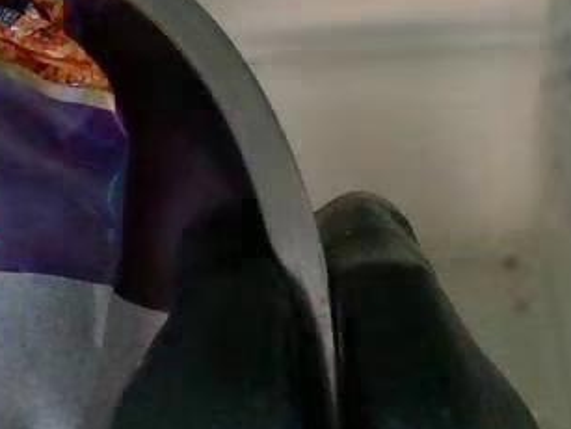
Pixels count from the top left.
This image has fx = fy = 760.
- Does the spot at (372, 355) fall at a range of less than 0.034 metres from the camera?
- no
- Would you say the spot at (540, 182) is behind the spot at (296, 264), depth-wise, from the camera's view?
- yes
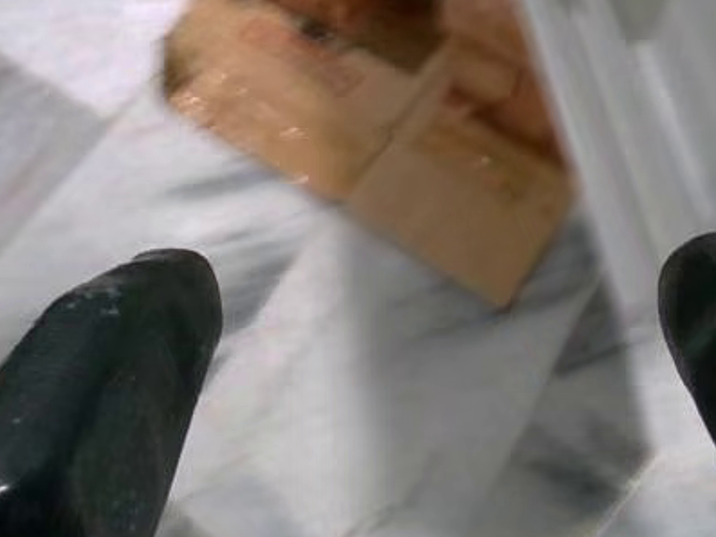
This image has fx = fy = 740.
- Does the spot at (208, 453) fall at a range of less than 1.9 metres from the camera?
- yes
- Would you say the spot at (237, 431) is behind the spot at (47, 8), depth-wise, from the camera's view?
- no
